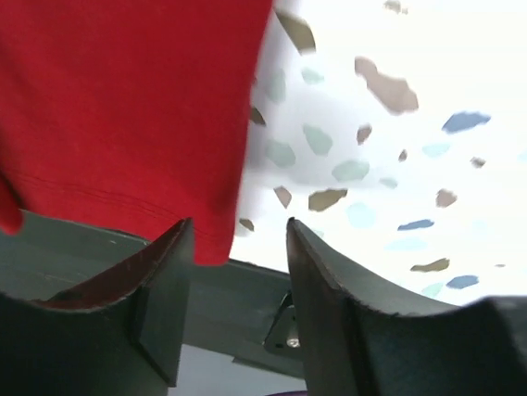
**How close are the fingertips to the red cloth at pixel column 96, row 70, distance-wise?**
8 cm

